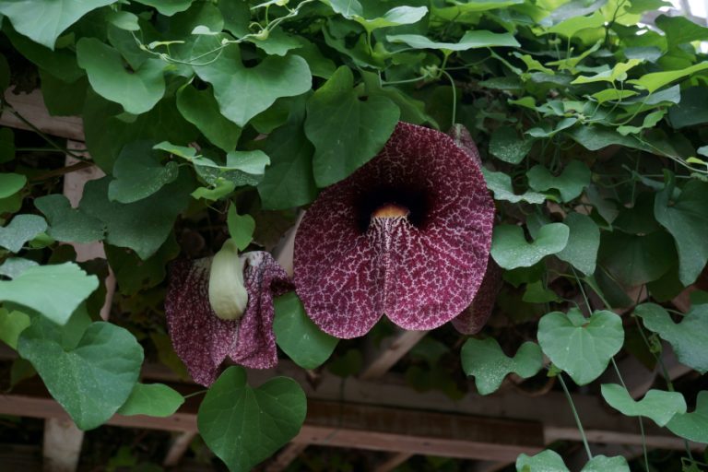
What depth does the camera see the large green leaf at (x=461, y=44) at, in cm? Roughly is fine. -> About 111 cm from the camera.
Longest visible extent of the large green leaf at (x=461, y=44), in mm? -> About 105 mm, I think.
